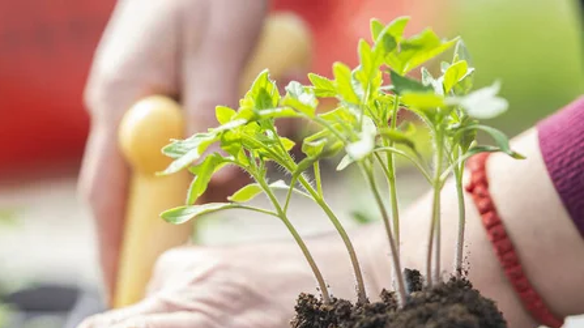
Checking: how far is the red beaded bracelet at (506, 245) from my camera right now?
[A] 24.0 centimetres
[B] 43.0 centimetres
[B]
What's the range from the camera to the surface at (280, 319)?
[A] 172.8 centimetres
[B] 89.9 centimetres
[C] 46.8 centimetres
[C]
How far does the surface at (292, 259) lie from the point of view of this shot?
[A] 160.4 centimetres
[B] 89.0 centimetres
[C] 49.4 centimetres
[C]
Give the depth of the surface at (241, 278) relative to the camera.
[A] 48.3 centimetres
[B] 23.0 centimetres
[A]
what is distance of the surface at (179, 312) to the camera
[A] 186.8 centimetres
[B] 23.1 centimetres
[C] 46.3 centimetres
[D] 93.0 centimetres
[C]
